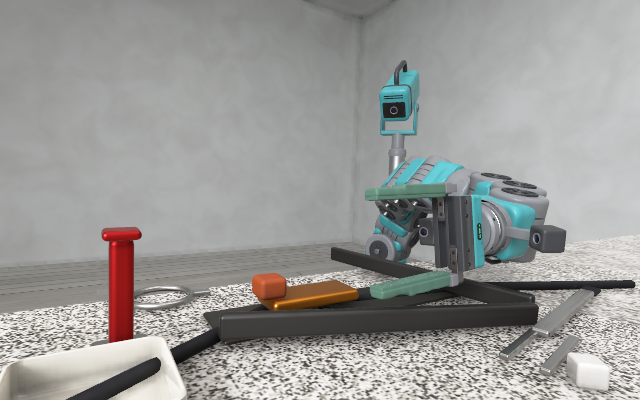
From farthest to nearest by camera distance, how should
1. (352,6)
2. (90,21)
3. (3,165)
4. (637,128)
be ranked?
(352,6) > (90,21) > (3,165) > (637,128)

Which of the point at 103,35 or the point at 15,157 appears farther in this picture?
the point at 103,35

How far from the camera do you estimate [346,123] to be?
16.972 ft

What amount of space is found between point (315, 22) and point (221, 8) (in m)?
1.250

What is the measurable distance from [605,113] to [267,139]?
3337 mm

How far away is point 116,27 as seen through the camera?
364.2cm

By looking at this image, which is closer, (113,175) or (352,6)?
(113,175)

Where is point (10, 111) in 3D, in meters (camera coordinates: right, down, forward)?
(-2.763, -0.790, 3.264)

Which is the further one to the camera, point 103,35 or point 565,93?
point 103,35

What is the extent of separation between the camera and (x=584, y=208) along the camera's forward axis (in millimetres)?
2822

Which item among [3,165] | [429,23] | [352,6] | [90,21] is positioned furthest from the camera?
[352,6]

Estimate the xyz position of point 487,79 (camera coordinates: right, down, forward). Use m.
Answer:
(1.612, -1.160, 3.519)

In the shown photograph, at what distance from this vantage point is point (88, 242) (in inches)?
143.47

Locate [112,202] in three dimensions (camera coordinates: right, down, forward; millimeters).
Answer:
(-2117, 25, 3729)

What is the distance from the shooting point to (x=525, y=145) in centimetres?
320.9

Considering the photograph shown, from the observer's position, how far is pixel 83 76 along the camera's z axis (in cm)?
352.8

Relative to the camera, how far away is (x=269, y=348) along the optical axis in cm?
32.7

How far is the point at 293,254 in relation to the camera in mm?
4341

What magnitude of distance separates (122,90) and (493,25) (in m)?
3.696

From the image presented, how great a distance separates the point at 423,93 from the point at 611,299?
4.016m

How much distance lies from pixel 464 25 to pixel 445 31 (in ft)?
0.787

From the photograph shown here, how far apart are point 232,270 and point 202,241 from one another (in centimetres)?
91.0

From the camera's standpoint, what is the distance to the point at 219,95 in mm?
4218
